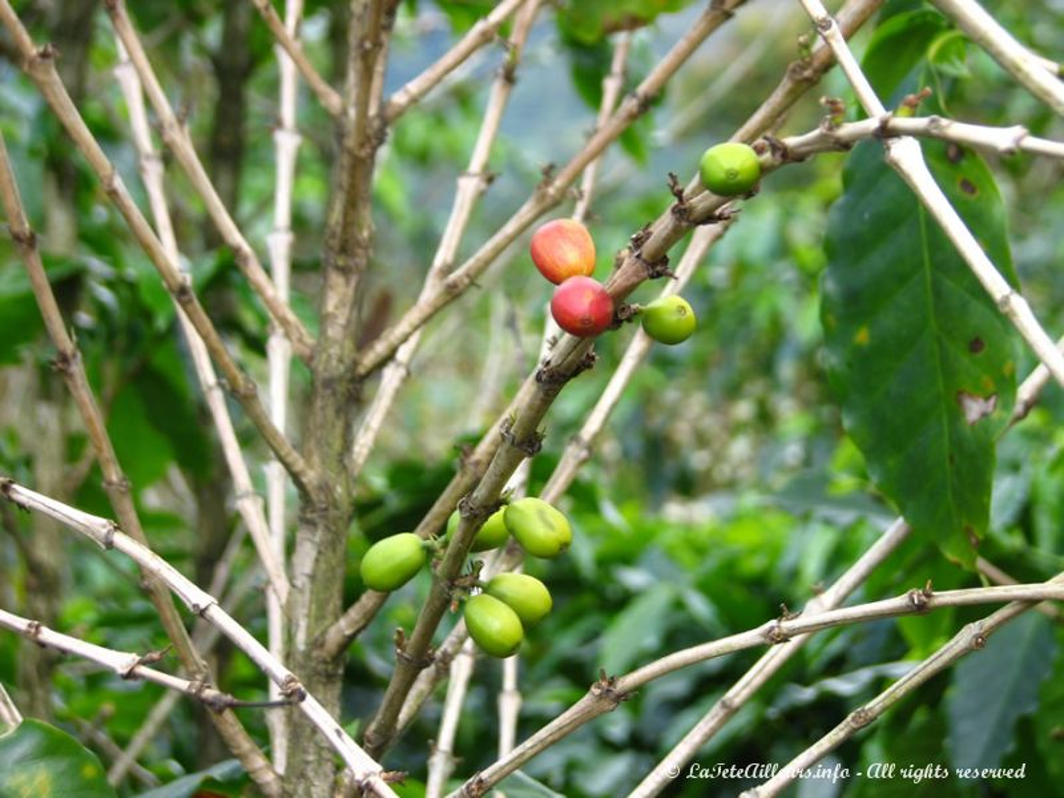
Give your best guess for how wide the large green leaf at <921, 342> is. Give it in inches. 1.8
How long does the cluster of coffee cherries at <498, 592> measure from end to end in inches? 1.6
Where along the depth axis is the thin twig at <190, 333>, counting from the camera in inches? 20.1
